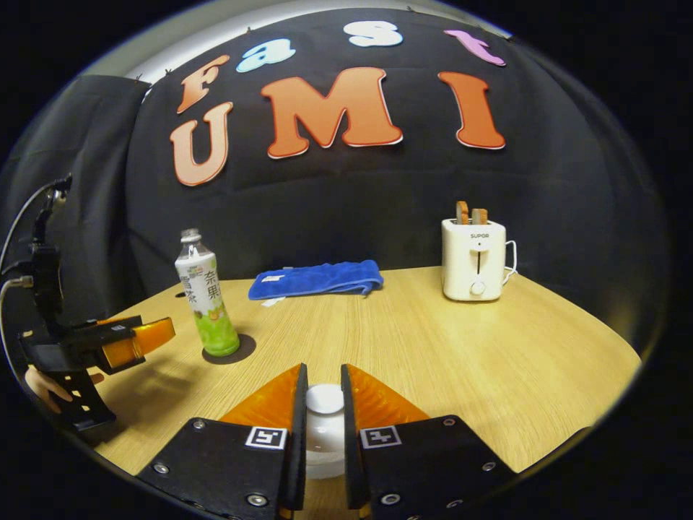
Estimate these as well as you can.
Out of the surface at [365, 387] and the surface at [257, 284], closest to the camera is the surface at [365, 387].
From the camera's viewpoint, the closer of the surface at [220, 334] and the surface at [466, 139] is the surface at [220, 334].
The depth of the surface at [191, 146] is 61.2 centimeters.
